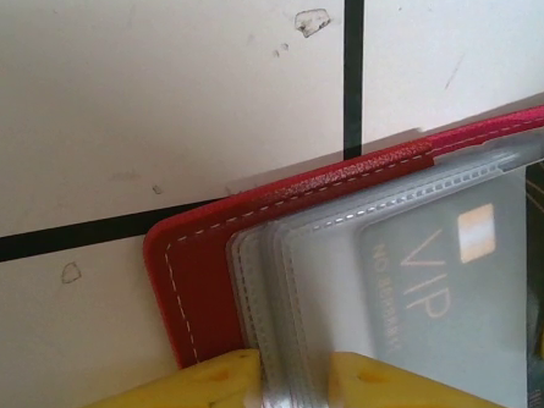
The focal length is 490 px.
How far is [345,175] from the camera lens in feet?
0.29

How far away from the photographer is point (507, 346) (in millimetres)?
109

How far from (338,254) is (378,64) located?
0.04 metres

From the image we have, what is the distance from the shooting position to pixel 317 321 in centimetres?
8.9

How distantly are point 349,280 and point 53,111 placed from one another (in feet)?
0.18

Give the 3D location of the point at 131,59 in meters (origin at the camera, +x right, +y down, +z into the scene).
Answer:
(-0.021, -0.021, 0.071)

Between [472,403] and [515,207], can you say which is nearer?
[472,403]

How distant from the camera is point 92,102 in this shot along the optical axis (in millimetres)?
71

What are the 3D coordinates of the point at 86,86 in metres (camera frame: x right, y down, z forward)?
(-0.027, -0.017, 0.070)

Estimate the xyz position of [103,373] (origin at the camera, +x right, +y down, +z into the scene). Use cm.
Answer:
(-3.0, 3.0, 8.6)

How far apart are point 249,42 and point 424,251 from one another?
51 mm

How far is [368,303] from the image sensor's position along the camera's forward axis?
0.09m

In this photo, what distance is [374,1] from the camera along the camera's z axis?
8.3 cm

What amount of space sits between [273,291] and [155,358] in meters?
0.03

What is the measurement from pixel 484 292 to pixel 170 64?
0.08 meters

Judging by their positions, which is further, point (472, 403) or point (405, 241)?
point (405, 241)

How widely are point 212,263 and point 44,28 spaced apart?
0.04 meters

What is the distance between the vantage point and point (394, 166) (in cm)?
9.3

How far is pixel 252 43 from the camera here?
0.253 feet

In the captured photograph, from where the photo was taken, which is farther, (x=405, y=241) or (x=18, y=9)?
(x=405, y=241)

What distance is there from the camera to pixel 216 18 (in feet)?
0.24
